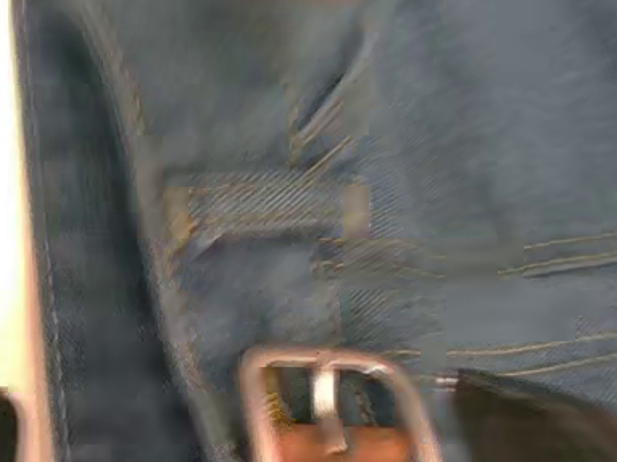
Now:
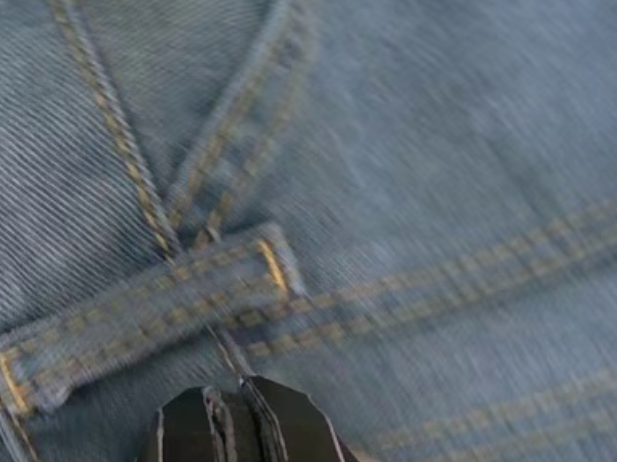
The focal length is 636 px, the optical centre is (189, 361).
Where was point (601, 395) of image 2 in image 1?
[525, 353]
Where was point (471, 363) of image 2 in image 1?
[445, 313]
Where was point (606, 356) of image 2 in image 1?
[532, 330]
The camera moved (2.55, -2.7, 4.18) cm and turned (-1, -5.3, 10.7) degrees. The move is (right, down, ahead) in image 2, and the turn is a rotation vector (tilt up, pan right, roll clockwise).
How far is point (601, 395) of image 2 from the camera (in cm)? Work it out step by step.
In image 1: (525, 353)
Lens distortion: too large to triangulate
Depth by eye ≈ 10.6 cm
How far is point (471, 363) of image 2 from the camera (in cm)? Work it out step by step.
In image 1: (445, 313)
Lens distortion: small
With the camera's turn undone = (445, 313) rotated by (1, 5.3, -10.7) degrees = (501, 245)
Disparity in y = 245 − 363 = -118 px
Pixels from centre = 245 − 361 = -116 px
Depth = (focal length × move down − pixels from centre × move ahead) / disparity = (636 × (-2.7) − (-116) × 4.18) / (-118) = (-1717.2 − (-484.88)) / (-118) = -1232.32 / (-118) = 10.4 cm
